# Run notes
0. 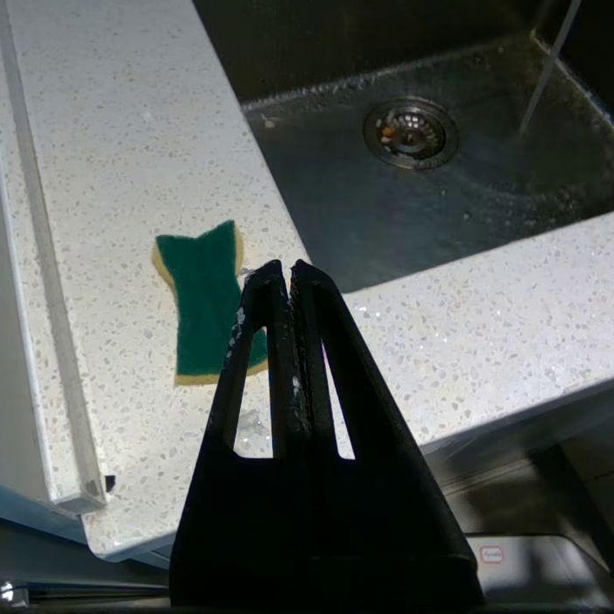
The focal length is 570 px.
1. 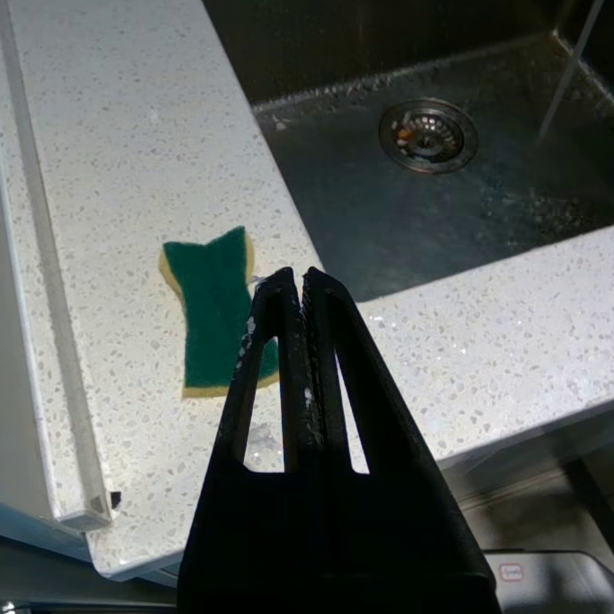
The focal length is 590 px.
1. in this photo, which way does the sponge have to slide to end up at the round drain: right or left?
right
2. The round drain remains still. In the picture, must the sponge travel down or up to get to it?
up
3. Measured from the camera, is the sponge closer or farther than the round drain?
closer
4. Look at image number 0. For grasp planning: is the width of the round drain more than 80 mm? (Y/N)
Y
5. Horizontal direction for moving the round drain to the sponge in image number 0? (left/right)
left
